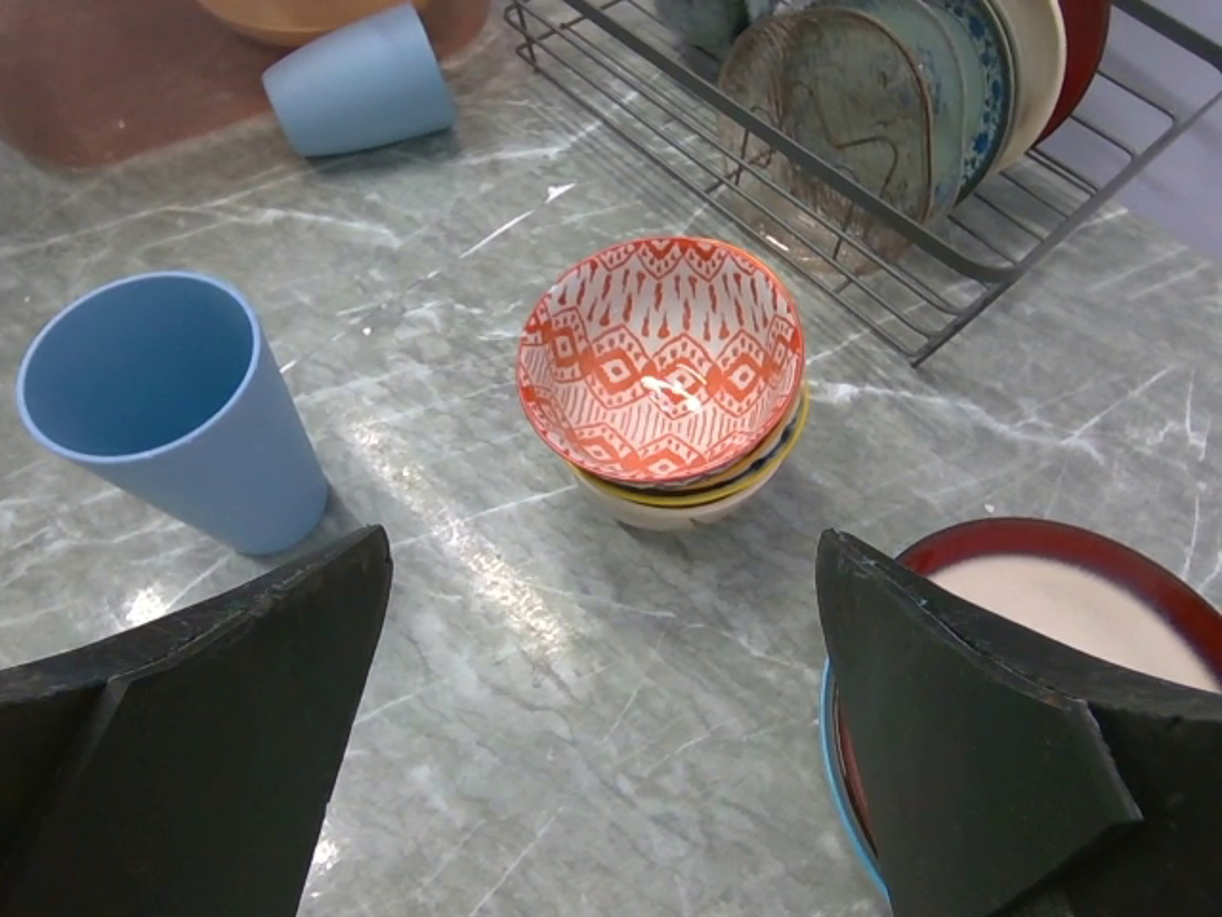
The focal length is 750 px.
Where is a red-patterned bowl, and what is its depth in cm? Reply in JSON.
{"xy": [659, 354], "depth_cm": 35.7}
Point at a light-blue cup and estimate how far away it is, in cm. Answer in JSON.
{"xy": [149, 383], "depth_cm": 32.7}
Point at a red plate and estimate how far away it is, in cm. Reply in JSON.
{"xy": [1079, 33], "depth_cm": 41.3}
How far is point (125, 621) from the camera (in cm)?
36.1
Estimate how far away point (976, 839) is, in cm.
8.1
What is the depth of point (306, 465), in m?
0.356
